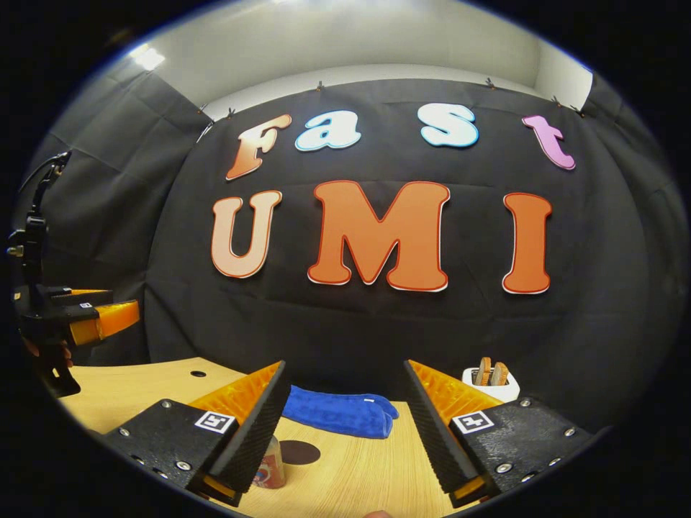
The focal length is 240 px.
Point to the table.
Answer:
[366, 467]

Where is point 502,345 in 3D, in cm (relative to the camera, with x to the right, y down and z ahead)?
(35.5, 22.0, 39.8)

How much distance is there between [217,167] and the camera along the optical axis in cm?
75.5

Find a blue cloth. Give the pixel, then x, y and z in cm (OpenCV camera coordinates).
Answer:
[340,413], at (-1.2, 37.7, 39.2)

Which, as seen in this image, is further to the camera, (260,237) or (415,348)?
(260,237)

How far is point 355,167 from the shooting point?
586mm

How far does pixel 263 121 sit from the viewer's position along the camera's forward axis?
2.588 ft

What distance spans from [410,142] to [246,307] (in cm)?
71.3

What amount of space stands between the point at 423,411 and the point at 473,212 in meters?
0.513

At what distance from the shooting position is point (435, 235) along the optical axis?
0.486 m

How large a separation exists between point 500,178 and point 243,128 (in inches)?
40.24

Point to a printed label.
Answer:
[273, 463]

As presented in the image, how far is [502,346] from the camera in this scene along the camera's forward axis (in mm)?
397

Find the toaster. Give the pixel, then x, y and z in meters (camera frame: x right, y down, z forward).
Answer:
[491,381], at (0.277, 0.260, 0.309)

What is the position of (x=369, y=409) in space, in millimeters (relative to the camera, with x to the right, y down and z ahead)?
(53, 376, 404)

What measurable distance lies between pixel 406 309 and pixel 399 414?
0.936 ft

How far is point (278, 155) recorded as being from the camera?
68.0 centimetres

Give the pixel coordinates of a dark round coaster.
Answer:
(300,452)

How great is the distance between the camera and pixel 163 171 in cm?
69.6

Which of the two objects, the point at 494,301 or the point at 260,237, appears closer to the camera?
the point at 494,301

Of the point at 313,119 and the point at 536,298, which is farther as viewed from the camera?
the point at 313,119

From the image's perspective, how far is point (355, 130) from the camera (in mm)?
641
